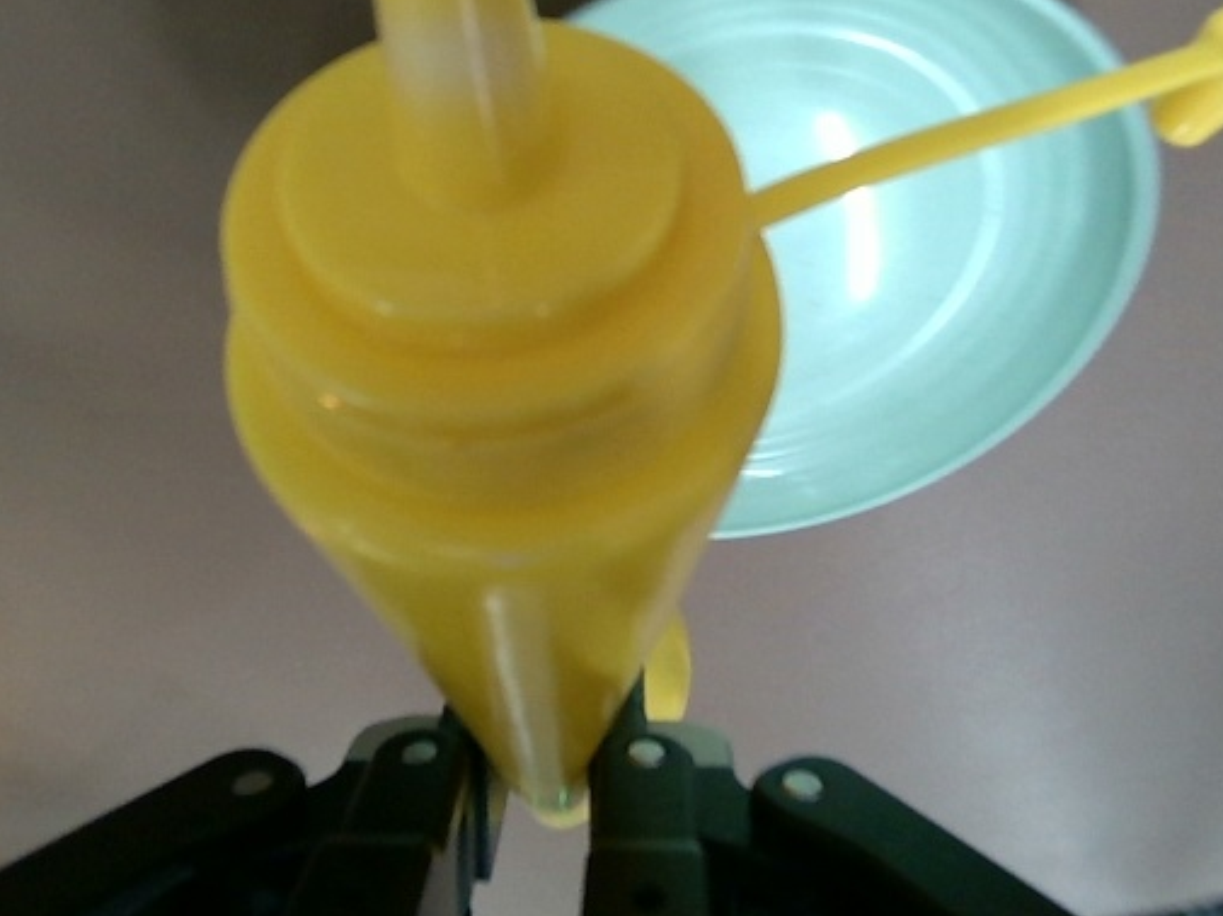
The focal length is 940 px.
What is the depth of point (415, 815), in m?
0.105
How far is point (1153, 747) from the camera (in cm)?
59.0
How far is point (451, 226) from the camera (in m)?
0.068
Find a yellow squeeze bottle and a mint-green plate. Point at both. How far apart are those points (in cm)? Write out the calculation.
Yellow squeeze bottle: pixel (502, 350), depth ≈ 6.7 cm
Mint-green plate: pixel (952, 289), depth ≈ 27.9 cm
Gap across the image ≈ 10.8 cm
Depth gap = 27.9 − 6.7 = 21.2 cm
Total distance = √(gap across the image² + depth gap²) = √(10.8² + 21.2²) = 23.8 cm
